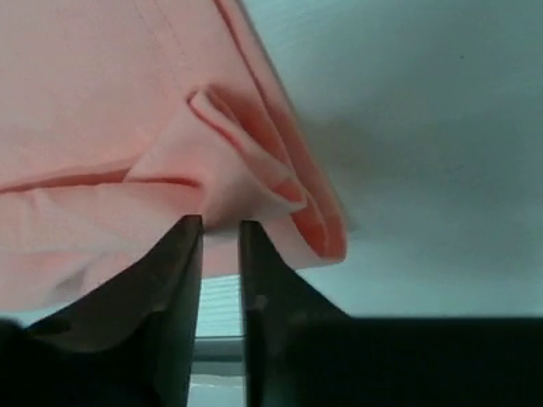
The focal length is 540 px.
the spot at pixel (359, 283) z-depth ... 21.5 cm
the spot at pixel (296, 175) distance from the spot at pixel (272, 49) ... 4.2 cm
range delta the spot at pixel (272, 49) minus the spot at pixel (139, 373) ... 8.2 cm
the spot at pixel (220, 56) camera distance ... 14.7 cm
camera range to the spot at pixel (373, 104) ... 15.1 cm
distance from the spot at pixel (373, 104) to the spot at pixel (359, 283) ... 8.8 cm
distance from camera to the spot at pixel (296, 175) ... 16.9 cm
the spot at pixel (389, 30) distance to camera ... 13.3 cm
